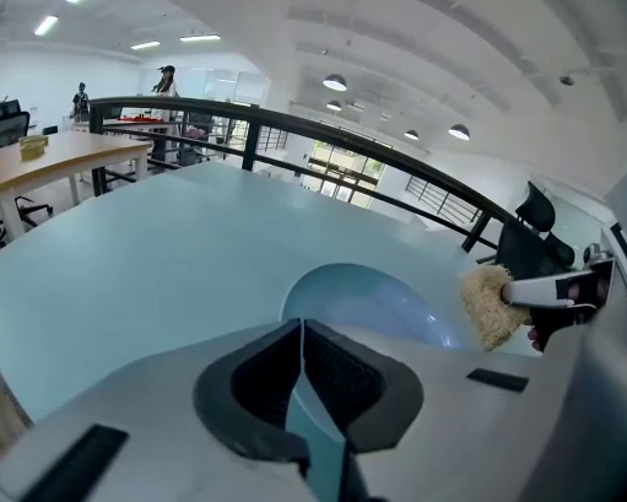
### Depth estimate for the plate at 358,296, please.
Approximately 27.3 cm.

### How much distance separates the camera from point 189,273?
Approximately 21.2 cm.

### Which one is more in the foreground, point 188,328 or point 407,271?
Point 188,328.

### Check: point 281,258 nearer than 60 cm to camera?
Yes.

### How far away does point 206,111 sit from the point where this was shot?
Approximately 68.3 cm.

### How far is point 157,188 from me, looking through this camera?
Approximately 34.0 cm.

### How far is point 205,69 from me, looking through this camera?
Approximately 293.1 cm.

